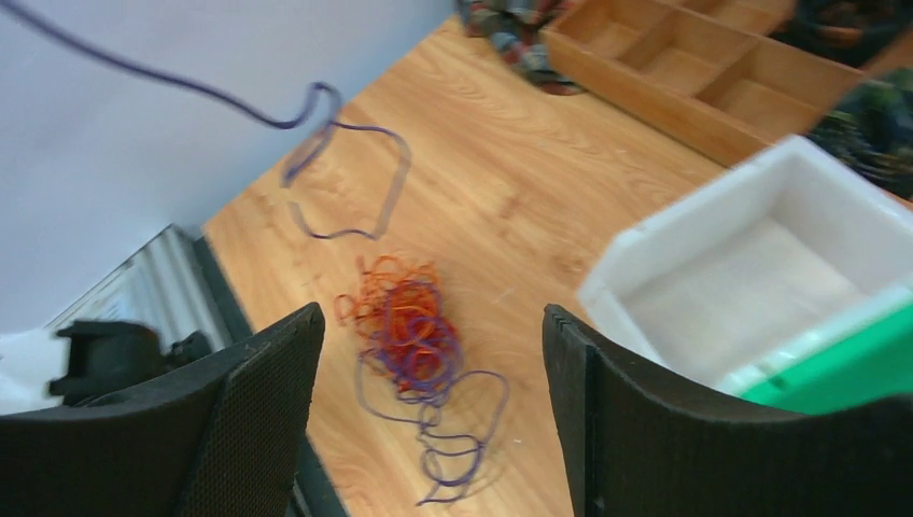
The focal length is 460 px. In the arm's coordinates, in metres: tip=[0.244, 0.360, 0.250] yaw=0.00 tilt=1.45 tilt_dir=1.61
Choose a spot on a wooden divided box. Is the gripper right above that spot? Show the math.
Wooden divided box: at (679, 58)
Spot straight below the gripper: (549, 450)
Gap right in the picture ≈ 0.175 m
Gap up in the picture ≈ 0.353 m
Picture right, in the arm's axes = (cos(yaw), sin(yaw)) = (cos(0.00), sin(0.00)) = (1.000, 0.000)
Picture up, in the arm's axes = (-sin(yaw), cos(yaw)) = (0.000, 1.000)
Move = gap right × picture right + gap up × picture up = 0.175 × (1.000, 0.000) + 0.353 × (0.000, 1.000) = (0.175, 0.353) m
Goal = tip + move = (0.244, 0.360) + (0.175, 0.353) = (0.419, 0.713) m
Length of the move = √(0.175² + 0.353²) = 0.394 m
Lined up (within 0.02 m)? 0.394 ≥ 0.02, so no
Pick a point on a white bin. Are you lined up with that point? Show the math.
White bin: at (766, 268)
Spot straight below the gripper: (549, 450)
Gap right in the picture ≈ 0.179 m
Gap up in the picture ≈ 0.118 m
Picture right, in the arm's axes = (cos(yaw), sin(yaw)) = (cos(0.00), sin(0.00)) = (1.000, 0.000)
Picture up, in the arm's axes = (-sin(yaw), cos(yaw)) = (0.000, 1.000)
Move = gap right × picture right + gap up × picture up = 0.179 × (1.000, 0.000) + 0.118 × (0.000, 1.000) = (0.179, 0.118) m
Goal = tip + move = (0.244, 0.360) + (0.179, 0.118) = (0.423, 0.478) m
Length of the move = √(0.179² + 0.118²) = 0.214 m
Lined up (within 0.02 m)? 0.214 ≥ 0.02, so no
